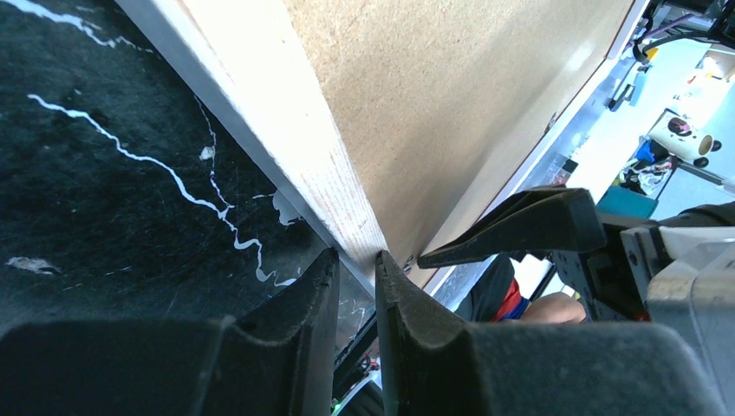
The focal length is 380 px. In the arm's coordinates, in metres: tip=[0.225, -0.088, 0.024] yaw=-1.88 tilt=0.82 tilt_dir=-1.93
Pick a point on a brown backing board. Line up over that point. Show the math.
Brown backing board: at (450, 74)
Spot straight below the gripper: (354, 256)
Error right in the image ≈ 0.063 m
Error up in the image ≈ 0.047 m
Image right, in the arm's axes = (cos(yaw), sin(yaw)) = (cos(-1.88), sin(-1.88)) = (-0.304, -0.953)
Image up, in the arm's axes = (-sin(yaw), cos(yaw)) = (0.953, -0.304)
Move = error right × image right + error up × image up = 0.063 × (-0.304, -0.953) + 0.047 × (0.953, -0.304) = (0.026, -0.074) m
Goal = tip + move = (0.225, -0.088) + (0.026, -0.074) = (0.251, -0.162) m
Length of the move = √(0.026² + (-0.074)²) = 0.078 m
Already lined up (within 0.02 m)? 0.078 ≥ 0.02, so no
